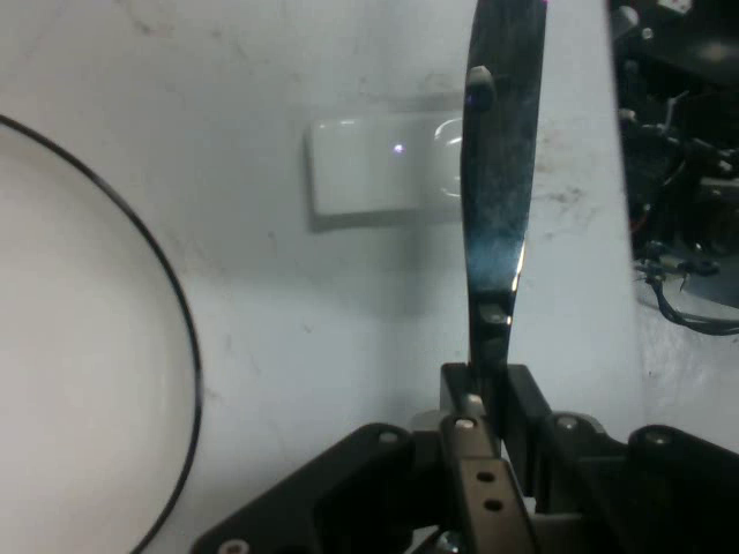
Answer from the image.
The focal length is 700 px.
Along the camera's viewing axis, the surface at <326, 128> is 223 mm out.
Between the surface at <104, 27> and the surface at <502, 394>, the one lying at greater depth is the surface at <104, 27>.
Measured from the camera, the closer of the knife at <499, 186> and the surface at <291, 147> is the knife at <499, 186>.
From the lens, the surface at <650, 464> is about 124 mm away.
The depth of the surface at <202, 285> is 245 mm.
